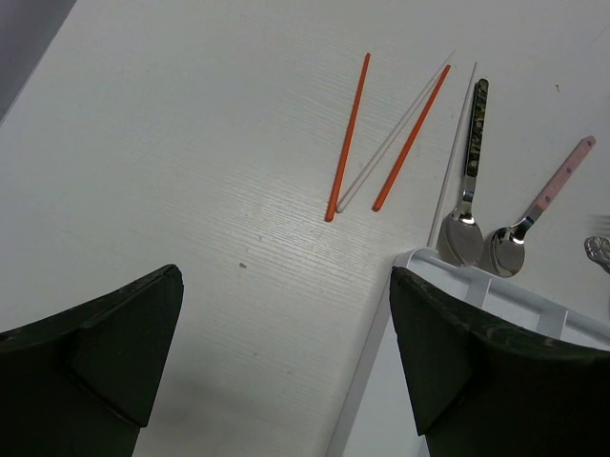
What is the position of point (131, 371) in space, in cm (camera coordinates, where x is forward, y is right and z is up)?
(10.5, -4.7, -3.9)

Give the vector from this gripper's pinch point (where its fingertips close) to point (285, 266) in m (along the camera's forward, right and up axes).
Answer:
(0.199, -0.006, -0.015)

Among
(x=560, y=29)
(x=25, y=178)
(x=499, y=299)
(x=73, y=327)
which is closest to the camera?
(x=73, y=327)

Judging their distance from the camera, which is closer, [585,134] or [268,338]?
[268,338]

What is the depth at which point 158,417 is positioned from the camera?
31.2 centimetres

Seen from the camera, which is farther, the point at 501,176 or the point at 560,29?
the point at 560,29

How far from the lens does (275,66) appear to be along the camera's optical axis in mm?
382

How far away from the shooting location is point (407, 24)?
412 millimetres

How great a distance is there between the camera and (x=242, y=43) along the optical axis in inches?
15.04

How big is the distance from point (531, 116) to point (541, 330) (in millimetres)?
232

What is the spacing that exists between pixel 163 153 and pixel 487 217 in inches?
12.96

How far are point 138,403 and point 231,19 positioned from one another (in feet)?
1.271

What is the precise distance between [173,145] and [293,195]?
123mm

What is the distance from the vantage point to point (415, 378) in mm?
116

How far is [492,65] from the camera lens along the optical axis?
0.417 meters

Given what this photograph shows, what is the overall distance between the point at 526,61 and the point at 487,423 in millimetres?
479

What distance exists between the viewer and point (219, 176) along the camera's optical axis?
1.164ft

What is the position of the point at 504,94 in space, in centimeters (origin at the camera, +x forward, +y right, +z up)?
(41.3, 23.1, 15.3)

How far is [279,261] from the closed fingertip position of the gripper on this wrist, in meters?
0.200

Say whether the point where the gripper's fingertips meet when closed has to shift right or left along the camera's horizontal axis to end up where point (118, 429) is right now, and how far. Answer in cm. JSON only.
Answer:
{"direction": "left", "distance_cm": 4.2}

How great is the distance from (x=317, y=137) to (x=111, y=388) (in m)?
0.318

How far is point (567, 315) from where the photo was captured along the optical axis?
353mm

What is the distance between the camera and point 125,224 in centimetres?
33.6

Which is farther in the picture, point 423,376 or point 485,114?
point 485,114

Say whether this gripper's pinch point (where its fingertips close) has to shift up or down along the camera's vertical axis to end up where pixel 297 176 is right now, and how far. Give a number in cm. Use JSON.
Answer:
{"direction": "up", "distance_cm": 7.1}

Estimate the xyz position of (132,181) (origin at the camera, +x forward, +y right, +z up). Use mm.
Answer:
(343, -152, 47)

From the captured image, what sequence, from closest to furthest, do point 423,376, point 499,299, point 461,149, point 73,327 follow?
point 73,327 < point 423,376 < point 499,299 < point 461,149
